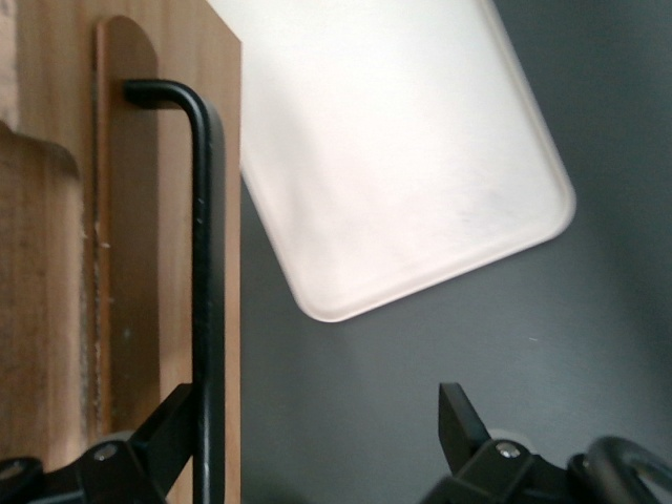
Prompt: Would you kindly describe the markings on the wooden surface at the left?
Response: The wood is light brown with visible grain lines running along it.

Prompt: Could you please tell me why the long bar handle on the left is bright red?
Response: The long bar handle on the left is actually black, not bright red.

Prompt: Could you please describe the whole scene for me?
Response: A wooden piece with a long black handle stands on the left, and black gripper fingers reach in from the bottom of the view. A pale, flat object with rounded corners lies on a plain dark grey surface.

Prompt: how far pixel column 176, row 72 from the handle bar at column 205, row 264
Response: 3.5in.

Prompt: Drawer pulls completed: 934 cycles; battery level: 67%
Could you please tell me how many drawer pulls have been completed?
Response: 934 drawer pull cycles have been completed.

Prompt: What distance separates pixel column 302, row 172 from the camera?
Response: 15.9in.

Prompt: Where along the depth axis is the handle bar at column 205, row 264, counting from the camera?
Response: 5.2in.

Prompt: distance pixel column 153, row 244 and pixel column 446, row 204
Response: 11.3in.

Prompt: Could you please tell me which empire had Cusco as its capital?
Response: The Inca Empire

